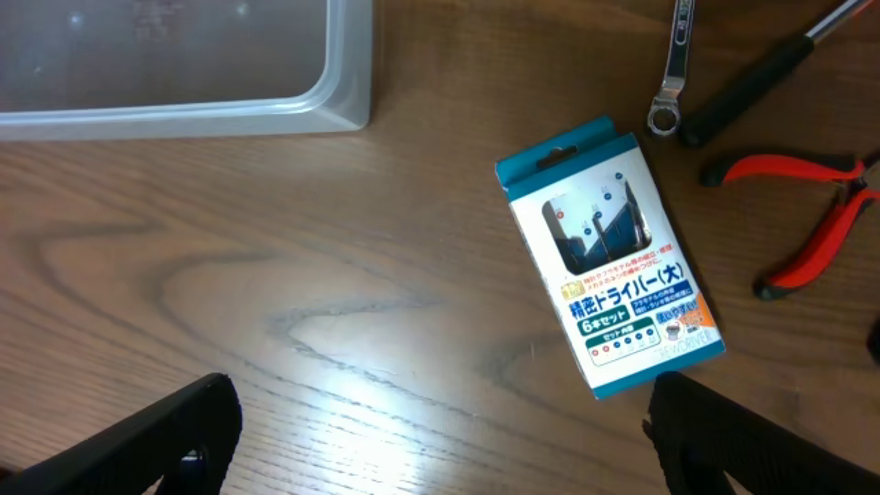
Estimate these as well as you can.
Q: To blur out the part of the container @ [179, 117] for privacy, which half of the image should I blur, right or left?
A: left
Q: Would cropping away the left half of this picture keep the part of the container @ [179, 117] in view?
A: no
